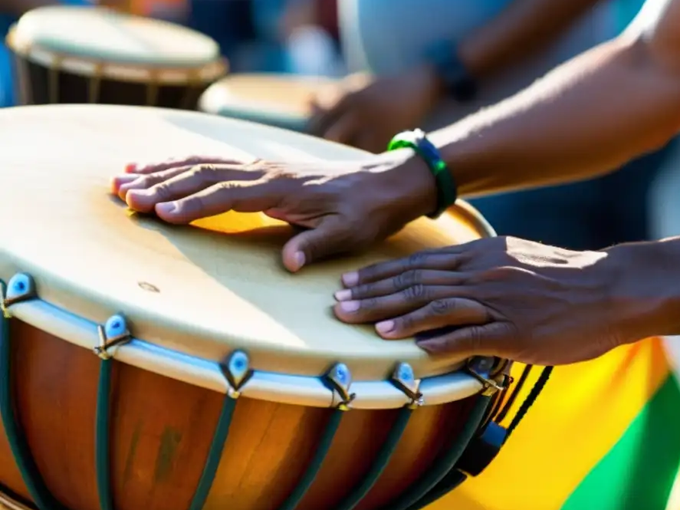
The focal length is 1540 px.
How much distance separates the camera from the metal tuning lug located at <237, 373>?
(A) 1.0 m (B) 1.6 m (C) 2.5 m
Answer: A
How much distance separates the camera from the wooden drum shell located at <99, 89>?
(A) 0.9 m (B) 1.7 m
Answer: B
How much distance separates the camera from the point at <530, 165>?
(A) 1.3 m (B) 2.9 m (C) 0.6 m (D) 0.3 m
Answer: A
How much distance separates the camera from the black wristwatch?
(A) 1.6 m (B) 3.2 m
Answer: A
